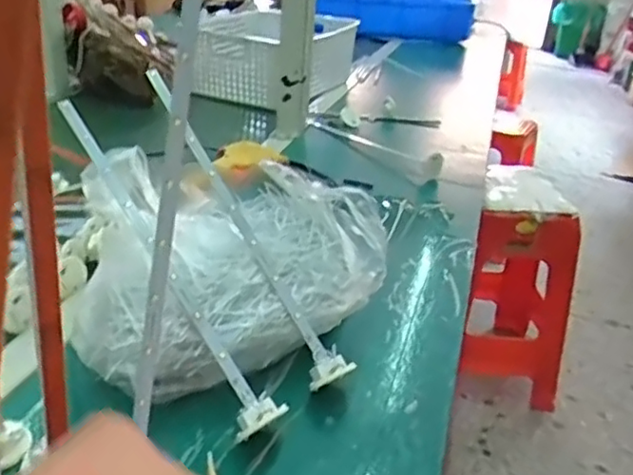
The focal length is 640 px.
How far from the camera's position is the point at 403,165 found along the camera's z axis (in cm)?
99.0

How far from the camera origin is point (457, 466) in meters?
1.472

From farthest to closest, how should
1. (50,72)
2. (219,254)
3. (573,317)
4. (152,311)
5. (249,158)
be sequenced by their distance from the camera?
1. (573,317)
2. (50,72)
3. (249,158)
4. (219,254)
5. (152,311)

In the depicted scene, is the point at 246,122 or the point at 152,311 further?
the point at 246,122

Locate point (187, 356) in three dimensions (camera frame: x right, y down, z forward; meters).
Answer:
(-0.091, 0.084, 0.451)

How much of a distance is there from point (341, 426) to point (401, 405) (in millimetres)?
56

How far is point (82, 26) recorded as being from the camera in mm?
1173

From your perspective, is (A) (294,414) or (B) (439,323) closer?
(A) (294,414)

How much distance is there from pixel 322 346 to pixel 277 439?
0.261 ft

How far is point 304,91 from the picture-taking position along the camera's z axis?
1066 millimetres

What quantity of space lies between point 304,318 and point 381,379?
7.8 cm

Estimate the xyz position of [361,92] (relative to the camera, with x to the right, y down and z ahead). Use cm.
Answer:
(10.5, -33.8, 149.5)

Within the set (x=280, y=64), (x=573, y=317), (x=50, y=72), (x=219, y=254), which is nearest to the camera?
(x=219, y=254)

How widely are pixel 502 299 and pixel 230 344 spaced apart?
1596 mm

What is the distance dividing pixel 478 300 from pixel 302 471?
1619 millimetres

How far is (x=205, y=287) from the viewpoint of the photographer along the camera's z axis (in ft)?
1.561

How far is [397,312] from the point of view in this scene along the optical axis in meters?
0.612

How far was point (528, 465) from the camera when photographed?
147.2cm

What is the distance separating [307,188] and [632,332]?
194.5 cm

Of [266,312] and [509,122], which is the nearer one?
[266,312]

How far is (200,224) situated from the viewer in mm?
517

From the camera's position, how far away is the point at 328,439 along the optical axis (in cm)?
44.9

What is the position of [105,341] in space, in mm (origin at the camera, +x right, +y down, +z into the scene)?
(-151, 74, 458)
